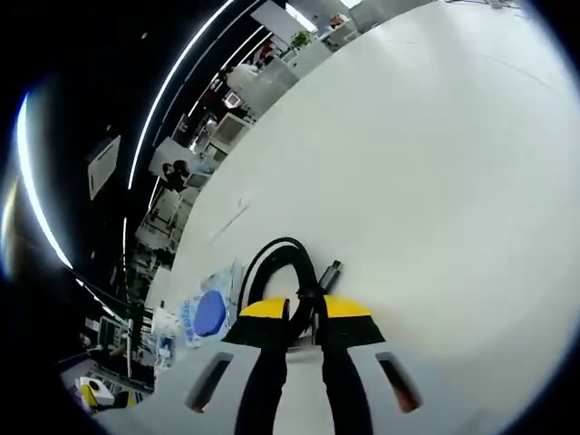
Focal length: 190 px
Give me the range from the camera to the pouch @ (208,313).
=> 23.5 cm
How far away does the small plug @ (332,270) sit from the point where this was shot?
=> 13.8 cm
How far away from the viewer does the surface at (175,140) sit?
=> 297.5 cm
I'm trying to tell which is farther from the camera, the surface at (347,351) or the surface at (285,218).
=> The surface at (285,218)
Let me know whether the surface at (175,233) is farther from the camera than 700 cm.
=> No
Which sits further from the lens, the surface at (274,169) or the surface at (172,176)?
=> The surface at (172,176)
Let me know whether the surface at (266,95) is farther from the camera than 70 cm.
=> Yes
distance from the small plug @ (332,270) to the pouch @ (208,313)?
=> 21.8 cm
